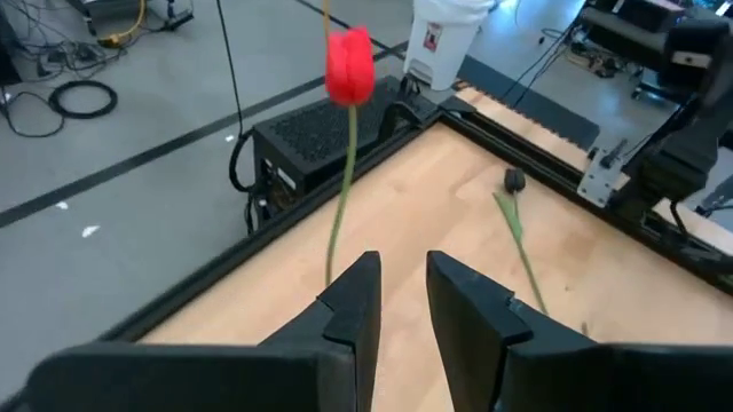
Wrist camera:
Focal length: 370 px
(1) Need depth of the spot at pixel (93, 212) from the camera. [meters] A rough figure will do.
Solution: 1.41
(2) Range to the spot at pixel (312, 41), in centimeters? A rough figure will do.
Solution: 263
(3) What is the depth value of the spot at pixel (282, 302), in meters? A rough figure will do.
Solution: 0.42
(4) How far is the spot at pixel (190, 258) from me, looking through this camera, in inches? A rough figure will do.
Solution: 54
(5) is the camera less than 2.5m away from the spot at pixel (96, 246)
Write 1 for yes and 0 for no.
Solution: 1
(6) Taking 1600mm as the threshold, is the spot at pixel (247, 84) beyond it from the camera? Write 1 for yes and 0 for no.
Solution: 1
